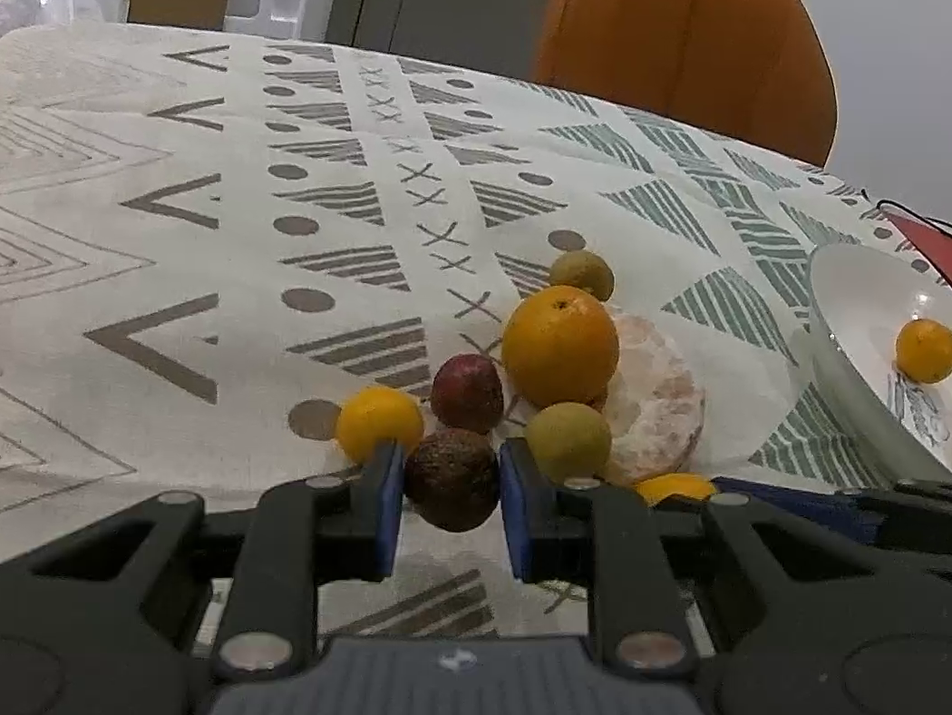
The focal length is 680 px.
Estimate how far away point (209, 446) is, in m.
0.182
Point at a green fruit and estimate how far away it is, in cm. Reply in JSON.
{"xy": [567, 443], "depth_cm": 20.0}
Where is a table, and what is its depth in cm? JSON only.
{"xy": [11, 249], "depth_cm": 21.1}
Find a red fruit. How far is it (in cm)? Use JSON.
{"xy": [468, 392], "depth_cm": 20.7}
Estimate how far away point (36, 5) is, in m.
1.166
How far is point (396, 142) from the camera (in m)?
0.349
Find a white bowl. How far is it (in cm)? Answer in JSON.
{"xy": [854, 305], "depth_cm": 33.9}
